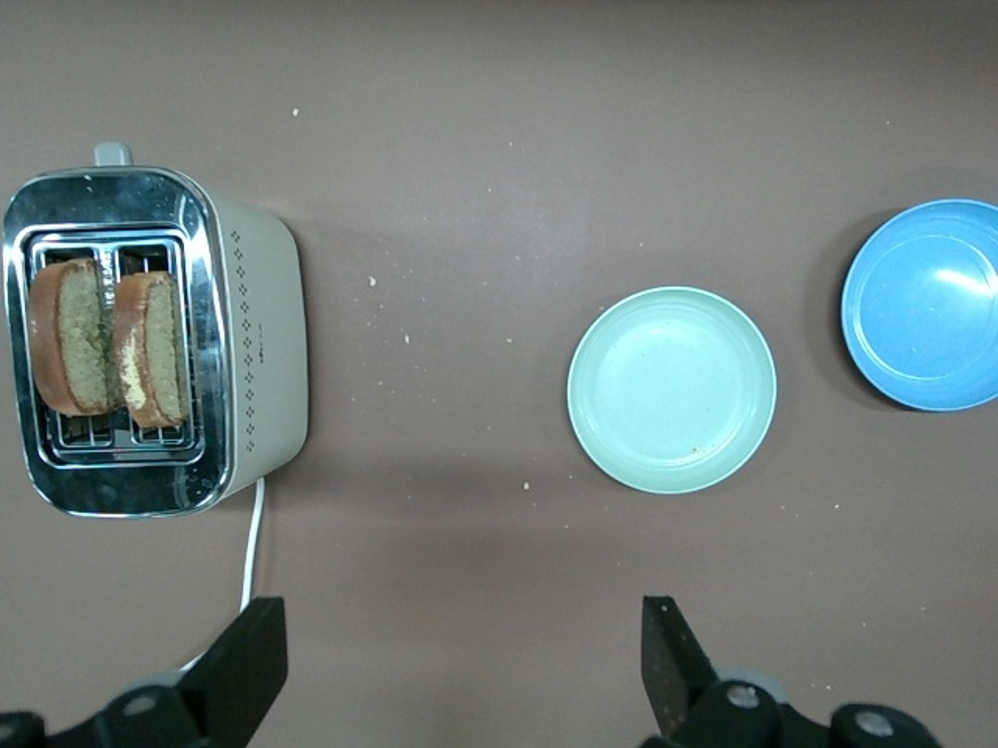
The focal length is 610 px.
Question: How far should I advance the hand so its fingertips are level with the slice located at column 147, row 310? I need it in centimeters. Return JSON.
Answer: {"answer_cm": 22.1}

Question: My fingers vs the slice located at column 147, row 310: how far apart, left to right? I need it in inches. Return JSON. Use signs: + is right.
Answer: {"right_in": -8.5}

